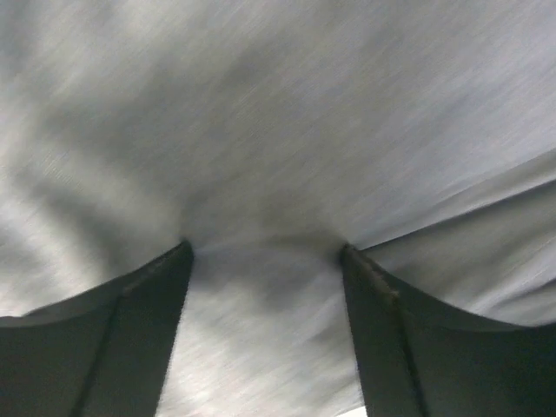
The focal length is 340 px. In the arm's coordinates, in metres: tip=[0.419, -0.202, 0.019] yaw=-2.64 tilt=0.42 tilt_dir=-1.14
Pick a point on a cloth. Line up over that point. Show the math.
Cloth: at (273, 132)
Spot straight below the gripper: (264, 246)
Offset right in the image ≈ 0.004 m
Offset up in the image ≈ 0.051 m
Image right, in the arm's axes = (cos(yaw), sin(yaw)) = (cos(-2.64), sin(-2.64)) = (-0.877, -0.481)
Image up, in the arm's axes = (-sin(yaw), cos(yaw)) = (0.481, -0.877)
Move = offset right × image right + offset up × image up = 0.004 × (-0.877, -0.481) + 0.051 × (0.481, -0.877) = (0.021, -0.047) m
New position = tip + move = (0.419, -0.202) + (0.021, -0.047) = (0.440, -0.249) m
Length of the move = √(0.021² + (-0.047)²) = 0.051 m
Already lined up (within 0.02 m)? 0.051 ≥ 0.02, so no
